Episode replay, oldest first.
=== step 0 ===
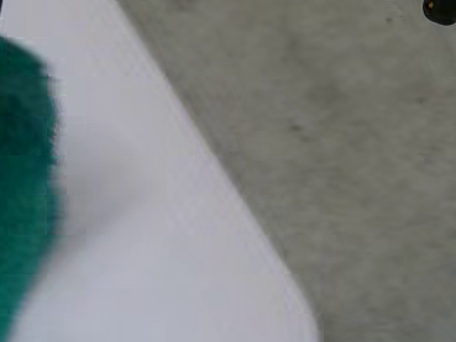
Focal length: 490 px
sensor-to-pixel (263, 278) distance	0.57 m
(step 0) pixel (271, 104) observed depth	0.59 m
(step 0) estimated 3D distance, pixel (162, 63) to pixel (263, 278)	0.29 m
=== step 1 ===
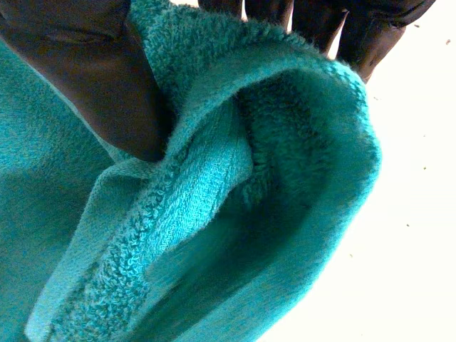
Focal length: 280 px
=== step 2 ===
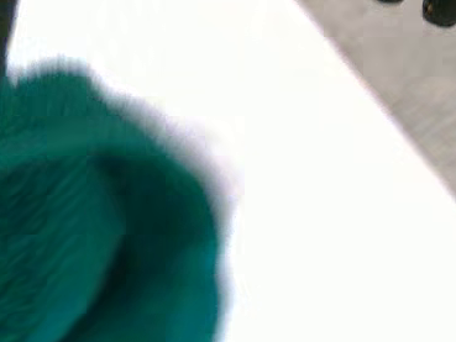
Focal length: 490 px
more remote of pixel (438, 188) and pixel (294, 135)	pixel (438, 188)
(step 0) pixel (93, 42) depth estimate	0.48 m
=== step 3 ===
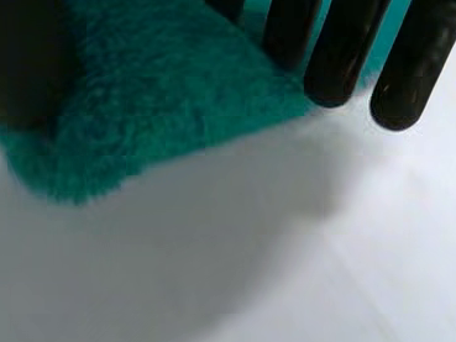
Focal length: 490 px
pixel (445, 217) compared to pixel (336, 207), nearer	pixel (336, 207)
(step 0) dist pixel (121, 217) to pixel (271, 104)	0.27 m
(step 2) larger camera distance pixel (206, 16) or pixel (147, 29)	pixel (206, 16)
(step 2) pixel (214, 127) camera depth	0.32 m
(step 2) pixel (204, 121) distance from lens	0.32 m
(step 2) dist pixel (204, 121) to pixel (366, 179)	0.19 m
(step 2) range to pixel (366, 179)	0.44 m
